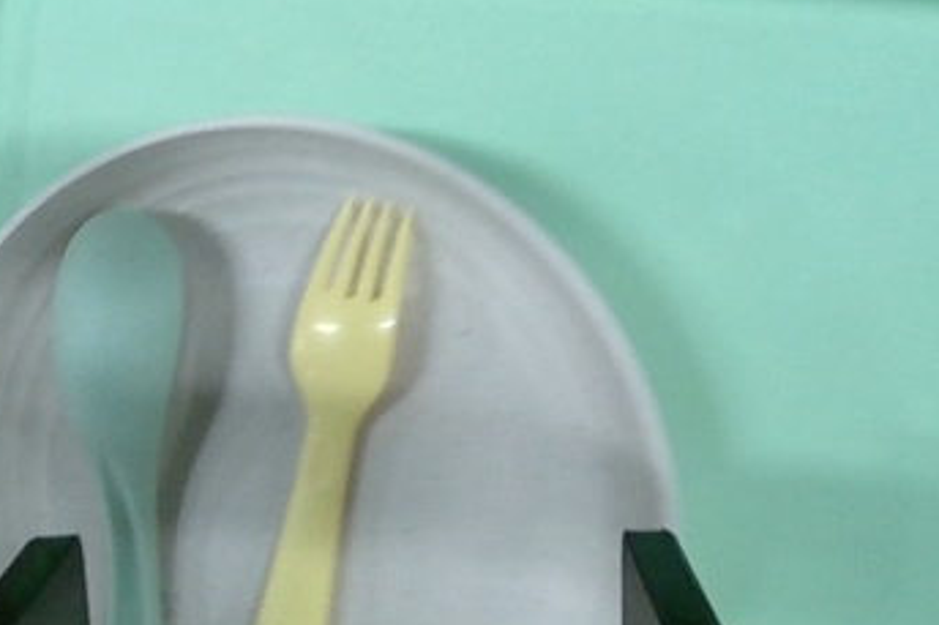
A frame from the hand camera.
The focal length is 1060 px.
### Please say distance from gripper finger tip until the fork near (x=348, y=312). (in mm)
About 100 mm.

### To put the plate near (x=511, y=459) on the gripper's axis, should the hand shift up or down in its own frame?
Down.

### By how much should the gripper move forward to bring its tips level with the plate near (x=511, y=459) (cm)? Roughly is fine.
About 10 cm.

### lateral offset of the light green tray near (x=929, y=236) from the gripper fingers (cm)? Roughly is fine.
Right: 13 cm.

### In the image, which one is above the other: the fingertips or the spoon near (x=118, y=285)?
The spoon near (x=118, y=285).

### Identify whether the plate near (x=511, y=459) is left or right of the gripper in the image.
Right.

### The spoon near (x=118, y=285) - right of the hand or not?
No.

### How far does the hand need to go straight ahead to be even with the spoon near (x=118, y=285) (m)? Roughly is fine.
About 0.10 m.

